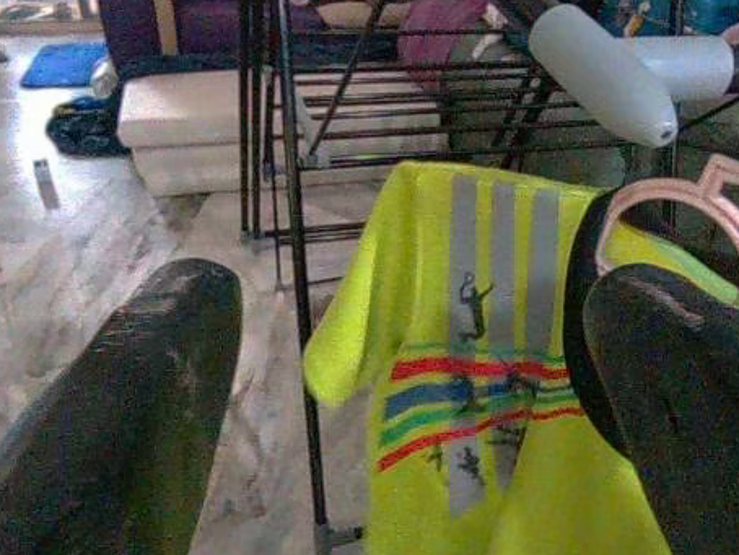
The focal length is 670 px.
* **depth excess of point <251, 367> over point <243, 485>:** 7.1in
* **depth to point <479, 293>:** 15.4in
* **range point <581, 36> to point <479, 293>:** 7.3in
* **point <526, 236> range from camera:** 14.3in
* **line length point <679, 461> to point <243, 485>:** 38.7in
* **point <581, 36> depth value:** 9.1in
